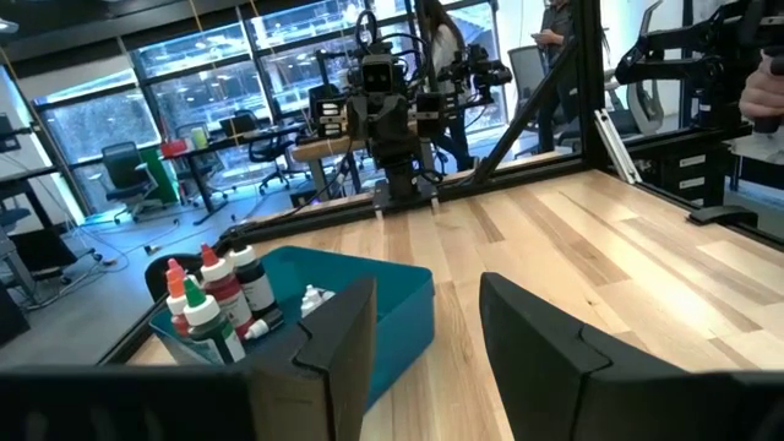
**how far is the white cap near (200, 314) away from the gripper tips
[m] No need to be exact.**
0.30

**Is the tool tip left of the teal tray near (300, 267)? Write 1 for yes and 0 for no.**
0

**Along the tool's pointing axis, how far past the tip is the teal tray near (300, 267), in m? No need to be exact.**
0.37

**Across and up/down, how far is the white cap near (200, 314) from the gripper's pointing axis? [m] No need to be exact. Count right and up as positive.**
-0.18, -0.14

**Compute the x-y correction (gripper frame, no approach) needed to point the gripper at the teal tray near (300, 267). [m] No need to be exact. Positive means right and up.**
-0.14, -0.18

